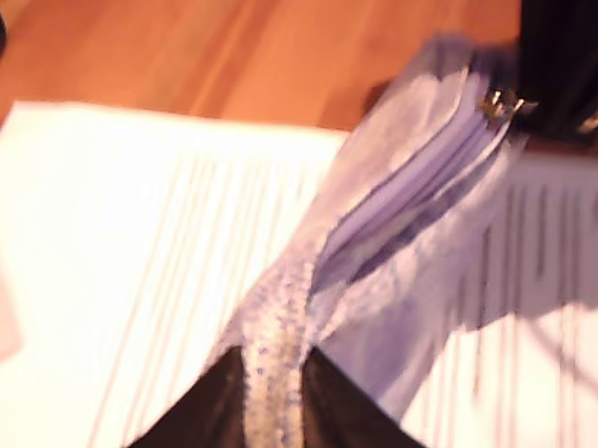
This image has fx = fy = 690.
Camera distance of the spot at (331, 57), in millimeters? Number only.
358
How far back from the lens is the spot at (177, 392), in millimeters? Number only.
273
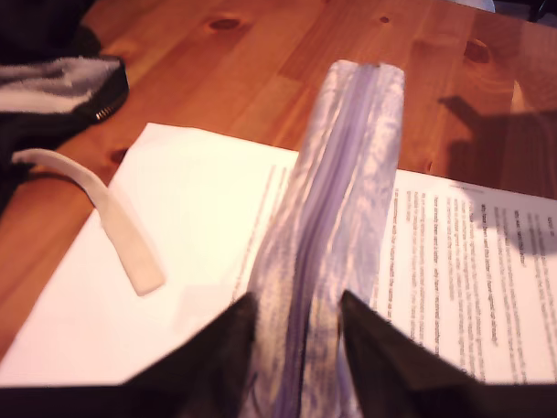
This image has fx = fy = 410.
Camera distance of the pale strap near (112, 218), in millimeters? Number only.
250
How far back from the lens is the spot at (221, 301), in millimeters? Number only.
222
